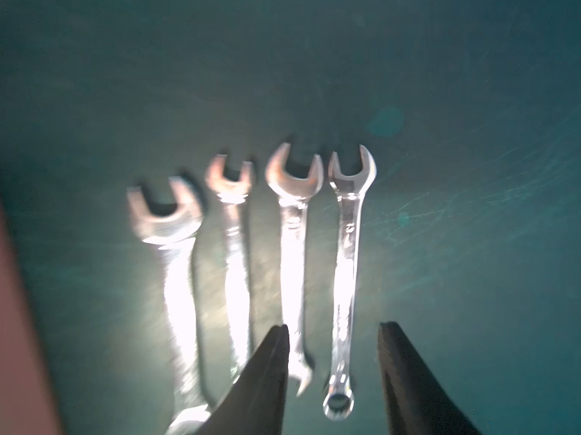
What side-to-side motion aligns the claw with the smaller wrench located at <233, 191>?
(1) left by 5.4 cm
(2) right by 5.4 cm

(1)

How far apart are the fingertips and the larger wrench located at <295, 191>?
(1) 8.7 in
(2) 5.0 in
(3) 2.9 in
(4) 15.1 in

(3)

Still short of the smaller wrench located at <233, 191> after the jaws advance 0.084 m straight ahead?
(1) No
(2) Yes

(1)

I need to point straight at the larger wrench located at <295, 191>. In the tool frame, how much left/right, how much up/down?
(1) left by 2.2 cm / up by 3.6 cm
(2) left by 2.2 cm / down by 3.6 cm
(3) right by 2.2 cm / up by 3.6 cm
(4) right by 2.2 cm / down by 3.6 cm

(1)

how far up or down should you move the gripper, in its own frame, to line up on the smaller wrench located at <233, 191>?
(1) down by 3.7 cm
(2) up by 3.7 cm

(2)

